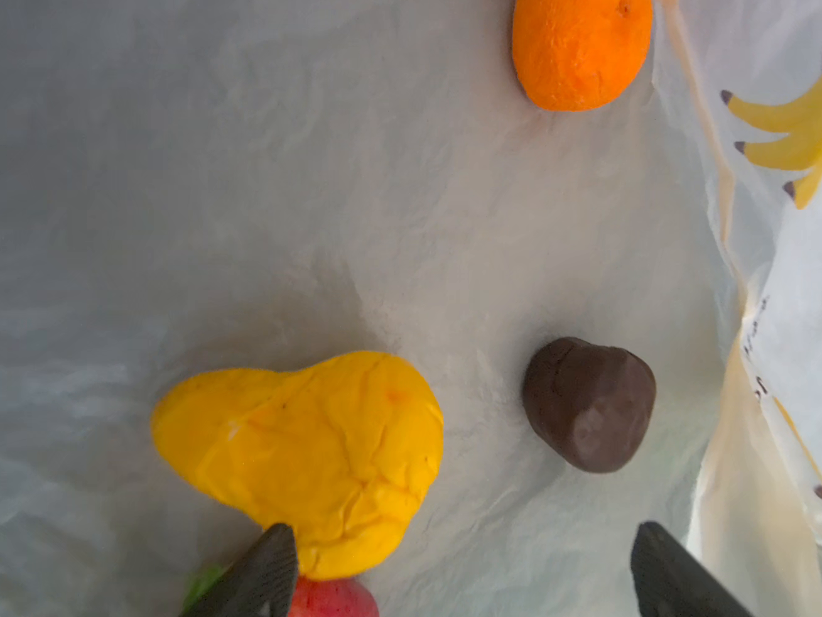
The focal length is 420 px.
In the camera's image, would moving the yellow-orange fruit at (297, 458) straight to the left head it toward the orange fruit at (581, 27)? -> no
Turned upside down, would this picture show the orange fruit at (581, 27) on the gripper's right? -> no
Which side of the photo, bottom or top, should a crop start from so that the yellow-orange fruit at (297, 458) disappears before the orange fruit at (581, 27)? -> bottom
